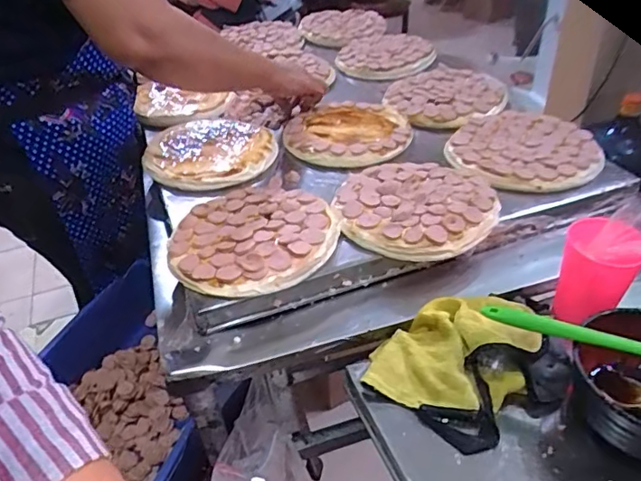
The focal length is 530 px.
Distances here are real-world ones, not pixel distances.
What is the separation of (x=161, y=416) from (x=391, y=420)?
477 millimetres

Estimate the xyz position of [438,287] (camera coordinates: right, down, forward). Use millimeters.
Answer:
(136, 54, 613)

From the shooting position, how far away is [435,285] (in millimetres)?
615

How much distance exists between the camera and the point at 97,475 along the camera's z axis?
277 millimetres

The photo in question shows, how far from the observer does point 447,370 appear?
51.2cm

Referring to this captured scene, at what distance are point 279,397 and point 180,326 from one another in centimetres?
18.0

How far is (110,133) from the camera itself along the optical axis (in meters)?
0.801

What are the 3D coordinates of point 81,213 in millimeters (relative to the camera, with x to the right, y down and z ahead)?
(-359, -40, 797)

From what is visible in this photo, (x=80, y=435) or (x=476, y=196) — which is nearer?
(x=80, y=435)

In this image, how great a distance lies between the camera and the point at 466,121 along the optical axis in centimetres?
83.9

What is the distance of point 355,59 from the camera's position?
1092 millimetres

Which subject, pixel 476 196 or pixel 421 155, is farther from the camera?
pixel 421 155

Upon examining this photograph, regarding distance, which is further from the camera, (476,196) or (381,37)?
(381,37)

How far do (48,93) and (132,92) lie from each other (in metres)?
0.144

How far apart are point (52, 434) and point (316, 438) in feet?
1.543

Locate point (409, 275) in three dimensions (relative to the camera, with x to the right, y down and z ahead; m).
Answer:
(0.106, 0.041, 0.632)

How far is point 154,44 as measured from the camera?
60.6cm

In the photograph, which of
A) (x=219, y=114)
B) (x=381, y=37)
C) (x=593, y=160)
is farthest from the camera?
(x=381, y=37)

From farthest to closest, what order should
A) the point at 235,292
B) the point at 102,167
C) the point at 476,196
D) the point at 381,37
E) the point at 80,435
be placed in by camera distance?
the point at 381,37
the point at 102,167
the point at 476,196
the point at 235,292
the point at 80,435

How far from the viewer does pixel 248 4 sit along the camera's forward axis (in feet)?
5.909

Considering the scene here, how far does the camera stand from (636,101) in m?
1.540

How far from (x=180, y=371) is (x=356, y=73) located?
0.710 metres

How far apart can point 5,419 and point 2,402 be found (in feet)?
0.040
